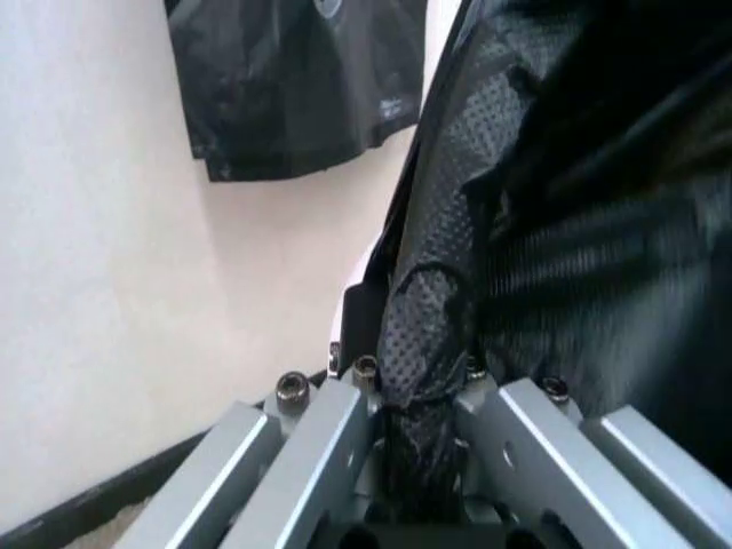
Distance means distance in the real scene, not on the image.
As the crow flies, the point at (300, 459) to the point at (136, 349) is 43.7 cm.
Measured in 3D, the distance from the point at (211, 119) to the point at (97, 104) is 10.6 cm.
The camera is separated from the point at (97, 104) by 31.6 cm.
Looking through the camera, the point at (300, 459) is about 6.6 cm away.
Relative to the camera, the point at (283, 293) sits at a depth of 50.3 cm.
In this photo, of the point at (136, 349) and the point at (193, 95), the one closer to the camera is the point at (193, 95).
